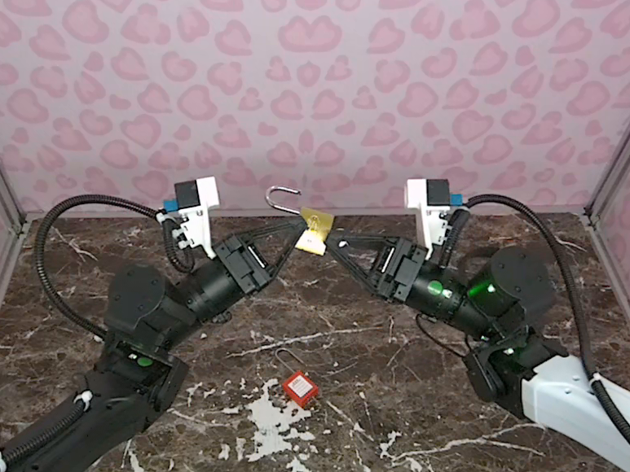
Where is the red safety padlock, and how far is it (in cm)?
(299, 387), 96.0 cm
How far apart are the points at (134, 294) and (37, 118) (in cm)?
66.0
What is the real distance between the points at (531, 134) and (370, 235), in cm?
65.0
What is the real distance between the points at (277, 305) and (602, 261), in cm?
63.6
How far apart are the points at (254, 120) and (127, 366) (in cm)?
62.0
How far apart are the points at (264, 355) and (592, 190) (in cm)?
76.1
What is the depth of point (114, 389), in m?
0.58
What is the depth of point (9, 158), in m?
1.16
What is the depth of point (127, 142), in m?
1.14
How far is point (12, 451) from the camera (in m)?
0.49
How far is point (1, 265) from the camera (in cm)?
121.5
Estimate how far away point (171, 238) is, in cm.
65.1
